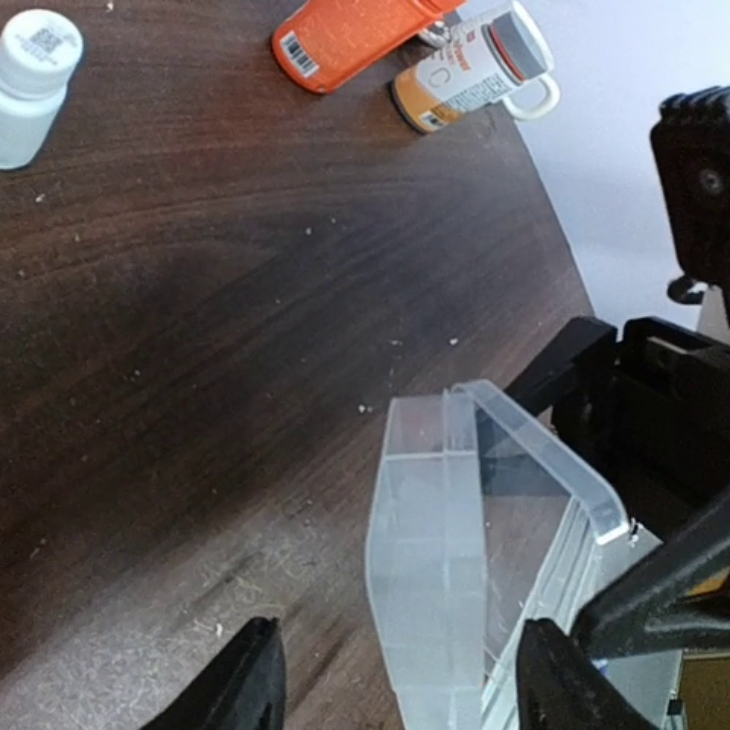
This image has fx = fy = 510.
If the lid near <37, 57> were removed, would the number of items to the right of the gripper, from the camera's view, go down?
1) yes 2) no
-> 2
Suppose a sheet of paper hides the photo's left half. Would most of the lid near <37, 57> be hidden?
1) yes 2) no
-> 1
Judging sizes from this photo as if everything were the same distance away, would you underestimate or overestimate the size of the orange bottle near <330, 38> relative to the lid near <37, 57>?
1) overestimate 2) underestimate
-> 2
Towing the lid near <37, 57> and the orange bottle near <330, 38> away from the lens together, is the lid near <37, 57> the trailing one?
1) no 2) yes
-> 2
